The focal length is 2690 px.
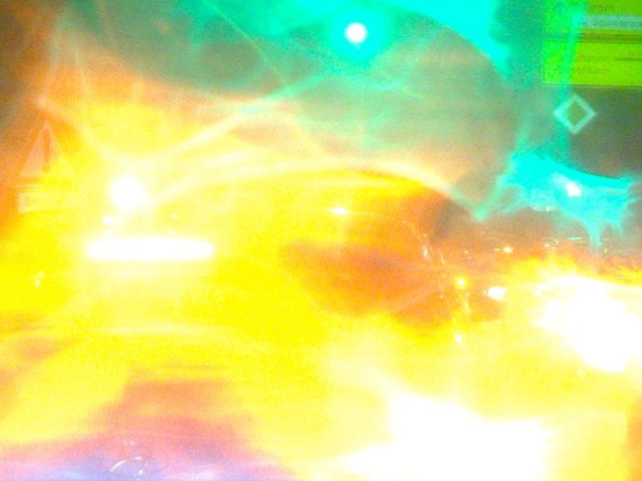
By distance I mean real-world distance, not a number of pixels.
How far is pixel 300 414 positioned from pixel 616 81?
4454 cm

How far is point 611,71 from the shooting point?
49685mm

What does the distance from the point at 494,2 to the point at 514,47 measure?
35.9 inches

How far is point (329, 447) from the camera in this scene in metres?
5.64

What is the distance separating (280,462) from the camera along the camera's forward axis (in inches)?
222

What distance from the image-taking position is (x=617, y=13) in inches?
1955

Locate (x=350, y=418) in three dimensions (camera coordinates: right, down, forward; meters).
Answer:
(0.06, 0.37, 5.62)

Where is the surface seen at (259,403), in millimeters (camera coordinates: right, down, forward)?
(-130, 339, 5648)

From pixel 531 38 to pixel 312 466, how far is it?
4457 centimetres

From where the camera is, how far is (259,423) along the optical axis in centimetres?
564

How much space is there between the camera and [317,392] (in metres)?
5.63

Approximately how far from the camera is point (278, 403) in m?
5.64

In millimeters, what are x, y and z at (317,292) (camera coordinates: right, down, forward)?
(-8, 112, 5808)

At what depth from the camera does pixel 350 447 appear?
565 cm

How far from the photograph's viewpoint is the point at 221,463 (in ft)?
18.5
